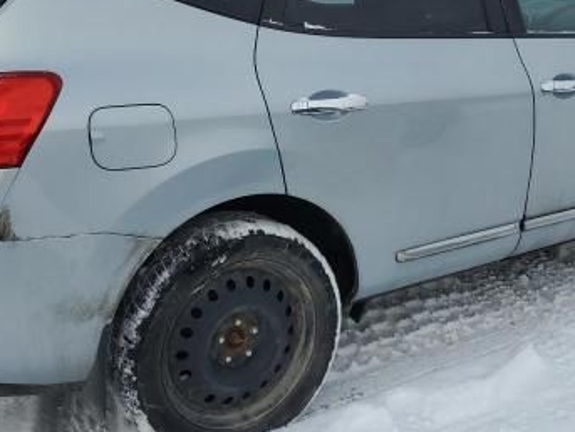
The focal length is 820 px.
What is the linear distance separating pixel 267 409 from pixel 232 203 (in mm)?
718

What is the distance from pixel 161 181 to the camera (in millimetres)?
2289

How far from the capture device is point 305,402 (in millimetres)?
2818

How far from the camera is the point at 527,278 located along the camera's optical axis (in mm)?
3858

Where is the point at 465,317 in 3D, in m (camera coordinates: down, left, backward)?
(0.43, -0.77, -3.52)

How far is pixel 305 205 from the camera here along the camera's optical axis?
8.71ft

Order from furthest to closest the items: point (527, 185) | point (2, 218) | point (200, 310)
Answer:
point (527, 185) → point (200, 310) → point (2, 218)

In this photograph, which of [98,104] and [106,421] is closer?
[98,104]

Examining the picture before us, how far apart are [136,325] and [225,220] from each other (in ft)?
1.35

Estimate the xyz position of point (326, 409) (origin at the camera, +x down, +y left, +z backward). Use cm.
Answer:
(67, -14, -289)

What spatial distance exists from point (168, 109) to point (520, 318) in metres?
1.94

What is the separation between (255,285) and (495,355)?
1123 mm

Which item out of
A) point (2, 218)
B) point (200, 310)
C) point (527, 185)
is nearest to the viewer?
point (2, 218)

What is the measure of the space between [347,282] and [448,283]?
1.11 metres

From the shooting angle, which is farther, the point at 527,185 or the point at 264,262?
the point at 527,185

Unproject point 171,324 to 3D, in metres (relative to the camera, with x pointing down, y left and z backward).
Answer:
(0.32, 0.34, -2.46)

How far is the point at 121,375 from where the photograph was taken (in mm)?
2453

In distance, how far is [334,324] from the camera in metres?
2.81

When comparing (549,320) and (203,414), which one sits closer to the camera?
(203,414)

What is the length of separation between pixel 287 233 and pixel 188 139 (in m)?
0.49

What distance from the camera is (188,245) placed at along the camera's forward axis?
2.43m

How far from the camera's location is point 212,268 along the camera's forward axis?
2.46 meters

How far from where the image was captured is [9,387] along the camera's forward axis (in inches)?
93.0
